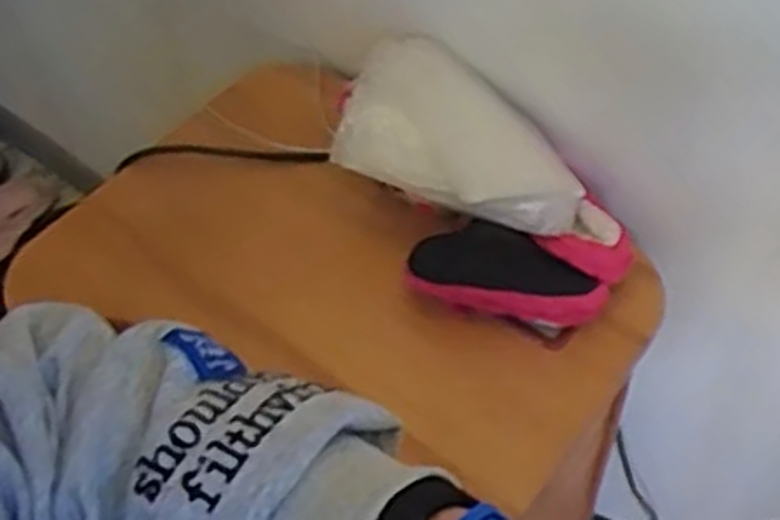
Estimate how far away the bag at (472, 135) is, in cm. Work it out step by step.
Edges: (351, 89), (584, 189)
Actual size ≈ 21.4 cm
Size in pixels = √((584 − 351)² + (189 − 89)²) = 254 px
Focal length ≈ 990 px
Depth = focal length × actual size / size in pixels = 990 × 21.4 / 254 = 83.4 cm
